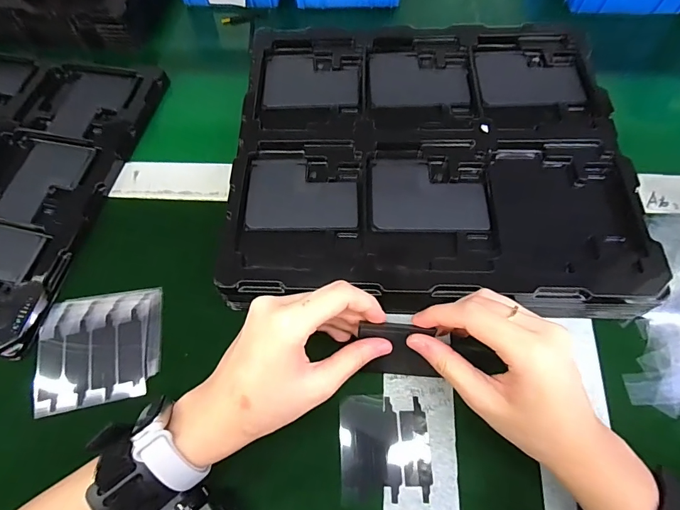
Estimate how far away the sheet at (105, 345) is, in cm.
32.5
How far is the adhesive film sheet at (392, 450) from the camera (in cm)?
28.5
